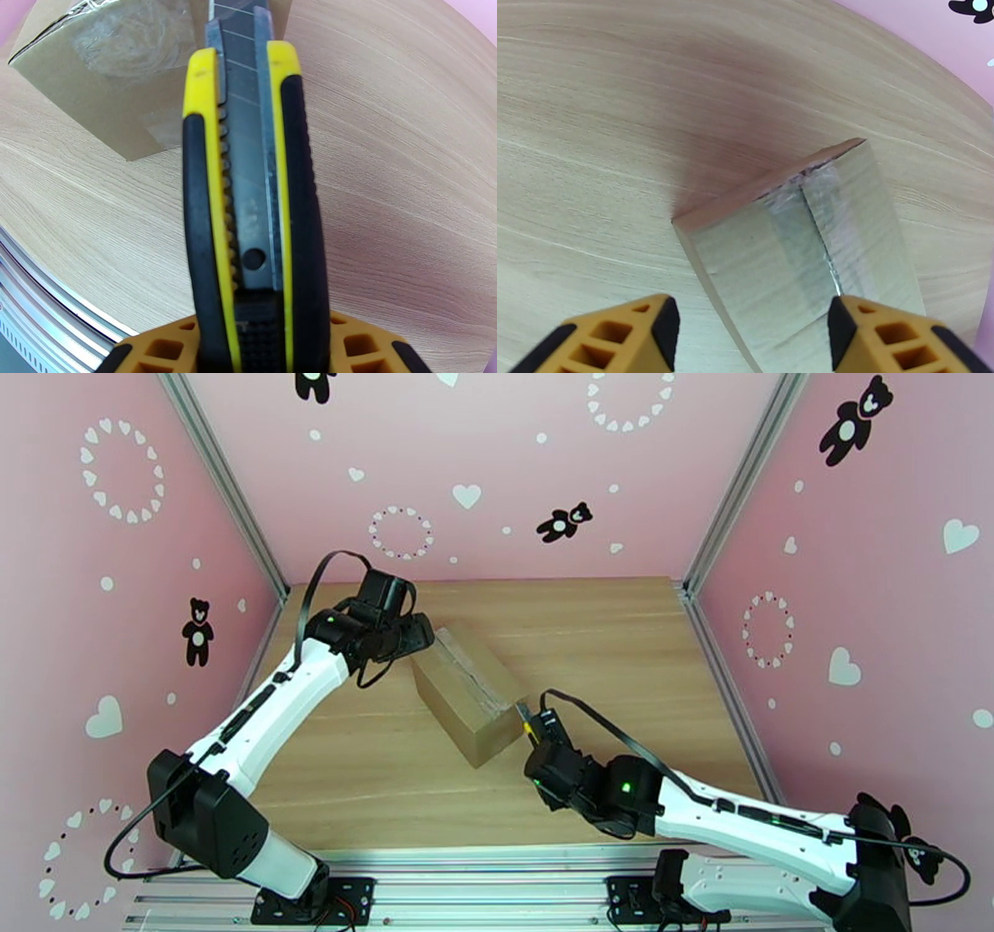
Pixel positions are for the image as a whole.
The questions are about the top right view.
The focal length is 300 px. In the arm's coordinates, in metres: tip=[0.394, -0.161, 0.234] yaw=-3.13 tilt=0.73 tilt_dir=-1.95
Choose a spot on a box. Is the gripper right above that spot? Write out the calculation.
Box: pixel (817, 239)
Where the gripper would land: (717, 275)
Error right in the picture ≈ 0.058 m
Error up in the picture ≈ 0.017 m
Picture right, in the arm's axes = (cos(yaw), sin(yaw)) = (cos(-3.13), sin(-3.13)) = (-1.000, -0.012)
Picture up, in the arm's axes = (-sin(yaw), cos(yaw)) = (0.012, -1.000)
Move = error right · picture right + error up · picture up = 0.058 · (-1.000, -0.012) + 0.017 · (0.012, -1.000) = (-0.058, -0.018) m
Goal = tip + move = (0.394, -0.161) + (-0.058, -0.018) = (0.336, -0.179) m
Distance to move = √((-0.058)² + (-0.018)²) = 0.061 m
Lined up (within 0.02 m)? 0.061 ≥ 0.02, so no
